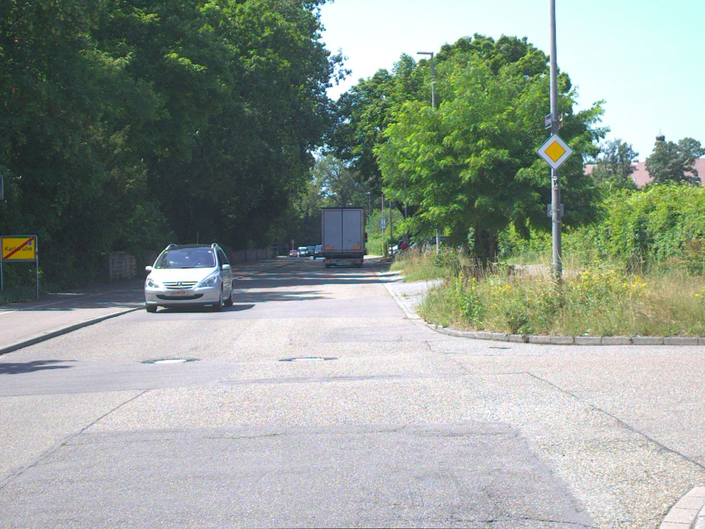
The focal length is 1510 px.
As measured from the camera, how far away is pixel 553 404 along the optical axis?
1311cm

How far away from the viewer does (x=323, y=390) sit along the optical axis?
49.4ft

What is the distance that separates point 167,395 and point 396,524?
764 centimetres

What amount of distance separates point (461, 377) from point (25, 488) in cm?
752

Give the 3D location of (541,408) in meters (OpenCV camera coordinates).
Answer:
(1.60, 1.21, 12.77)

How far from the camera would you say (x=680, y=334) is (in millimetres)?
20194

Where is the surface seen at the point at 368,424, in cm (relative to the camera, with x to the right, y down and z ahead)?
(13, 125, 1184)

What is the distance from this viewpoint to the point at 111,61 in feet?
172

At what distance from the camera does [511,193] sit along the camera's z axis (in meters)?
41.5

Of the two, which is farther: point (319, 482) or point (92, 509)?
point (319, 482)

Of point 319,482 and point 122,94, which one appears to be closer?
point 319,482

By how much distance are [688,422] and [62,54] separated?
34.2m

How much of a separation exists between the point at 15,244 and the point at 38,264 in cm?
562

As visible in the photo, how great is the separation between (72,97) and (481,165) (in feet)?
37.8

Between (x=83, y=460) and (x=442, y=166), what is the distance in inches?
1247

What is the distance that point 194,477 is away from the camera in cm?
945

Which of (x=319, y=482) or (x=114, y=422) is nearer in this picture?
(x=319, y=482)

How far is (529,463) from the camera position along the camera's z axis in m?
9.76

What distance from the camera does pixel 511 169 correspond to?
1635 inches

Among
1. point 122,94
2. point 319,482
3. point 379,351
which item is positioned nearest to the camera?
point 319,482

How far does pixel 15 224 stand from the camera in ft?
136

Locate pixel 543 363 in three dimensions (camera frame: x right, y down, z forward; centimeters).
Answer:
(228, 117, 1809)

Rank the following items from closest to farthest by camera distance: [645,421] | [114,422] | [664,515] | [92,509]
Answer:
[664,515], [92,509], [645,421], [114,422]
